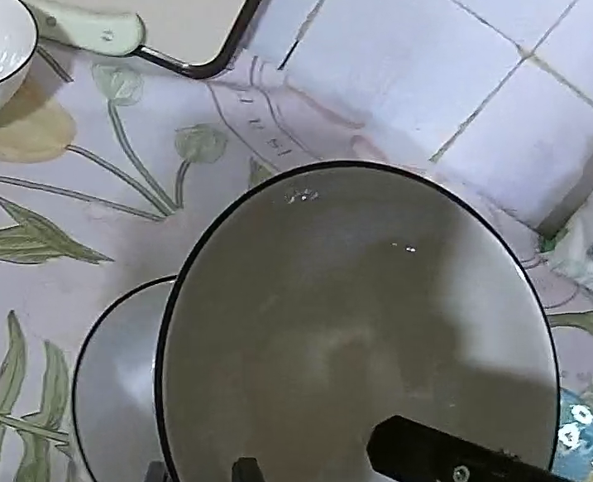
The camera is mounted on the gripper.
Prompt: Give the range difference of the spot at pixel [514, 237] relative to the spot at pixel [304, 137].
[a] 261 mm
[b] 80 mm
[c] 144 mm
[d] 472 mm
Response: b

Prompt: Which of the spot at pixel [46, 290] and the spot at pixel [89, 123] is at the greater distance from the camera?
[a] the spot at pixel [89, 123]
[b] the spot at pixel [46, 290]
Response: a

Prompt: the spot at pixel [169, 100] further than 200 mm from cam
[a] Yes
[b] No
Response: a

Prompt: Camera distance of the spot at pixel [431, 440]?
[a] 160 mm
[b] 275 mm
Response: a

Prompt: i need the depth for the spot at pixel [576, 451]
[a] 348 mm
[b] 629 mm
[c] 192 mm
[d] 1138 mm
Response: a

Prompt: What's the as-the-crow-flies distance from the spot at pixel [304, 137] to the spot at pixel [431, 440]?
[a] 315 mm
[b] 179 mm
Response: a

